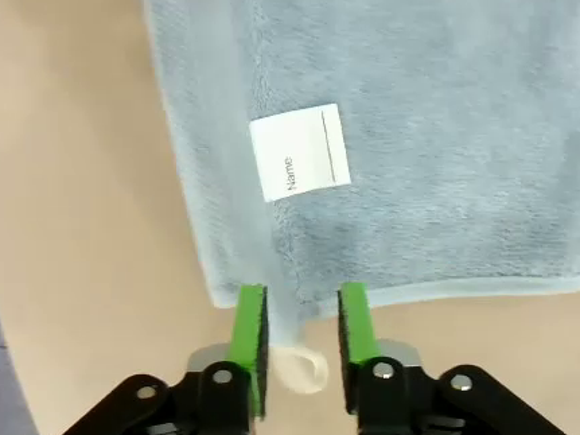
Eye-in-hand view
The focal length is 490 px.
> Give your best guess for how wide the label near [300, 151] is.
3.5 centimeters
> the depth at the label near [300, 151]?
18.8 centimeters
